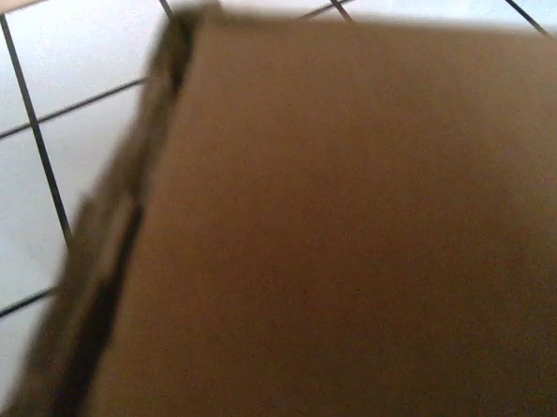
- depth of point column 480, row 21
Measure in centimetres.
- Its depth is about 23.3 centimetres.
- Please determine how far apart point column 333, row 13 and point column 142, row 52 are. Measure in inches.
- Straight line: 4.9 inches.
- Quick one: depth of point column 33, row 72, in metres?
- About 0.229 metres from the camera.
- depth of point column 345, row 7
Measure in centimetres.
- About 24.1 centimetres.
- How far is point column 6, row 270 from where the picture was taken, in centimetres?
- 18.0 centimetres from the camera.
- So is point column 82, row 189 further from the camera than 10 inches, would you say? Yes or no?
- no
